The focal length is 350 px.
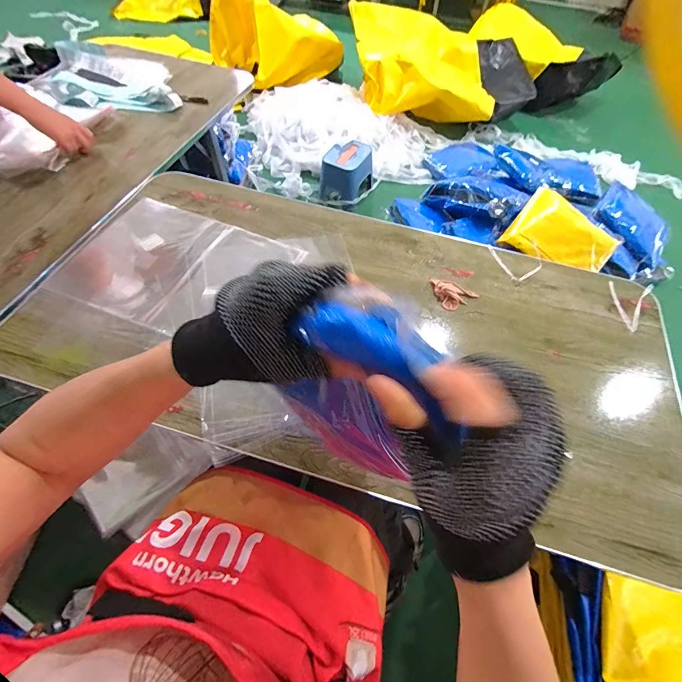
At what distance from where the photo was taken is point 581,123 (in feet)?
7.071

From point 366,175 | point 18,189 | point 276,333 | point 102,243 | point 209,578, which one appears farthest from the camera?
point 366,175

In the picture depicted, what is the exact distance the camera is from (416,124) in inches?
76.19

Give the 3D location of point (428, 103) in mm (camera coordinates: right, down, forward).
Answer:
(462, -1218, 1846)

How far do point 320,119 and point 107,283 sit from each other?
56.19 inches

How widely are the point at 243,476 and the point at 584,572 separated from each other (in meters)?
0.632

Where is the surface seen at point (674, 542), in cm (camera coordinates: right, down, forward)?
(48.4, 29.4, 45.9)

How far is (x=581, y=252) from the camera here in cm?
112.6

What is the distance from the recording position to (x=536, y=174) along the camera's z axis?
1449 millimetres

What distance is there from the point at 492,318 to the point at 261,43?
200.1 cm

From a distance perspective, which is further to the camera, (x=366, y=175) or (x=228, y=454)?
(x=366, y=175)

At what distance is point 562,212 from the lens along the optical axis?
3.739 feet

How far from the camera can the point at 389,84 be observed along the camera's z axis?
5.888 ft

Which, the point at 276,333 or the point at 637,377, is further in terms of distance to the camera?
the point at 637,377

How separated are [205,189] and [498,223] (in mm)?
1025

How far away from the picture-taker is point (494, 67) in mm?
1934

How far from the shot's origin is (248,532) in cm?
51.4

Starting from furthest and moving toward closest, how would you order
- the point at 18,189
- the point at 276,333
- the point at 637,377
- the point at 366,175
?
the point at 366,175 > the point at 18,189 > the point at 637,377 > the point at 276,333

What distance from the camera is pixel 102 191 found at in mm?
871

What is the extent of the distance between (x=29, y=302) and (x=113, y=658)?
685 millimetres

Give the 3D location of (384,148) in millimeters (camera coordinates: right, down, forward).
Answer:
(226, -950, 1781)

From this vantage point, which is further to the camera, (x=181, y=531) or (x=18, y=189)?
(x=18, y=189)

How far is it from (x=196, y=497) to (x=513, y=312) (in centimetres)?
66.9
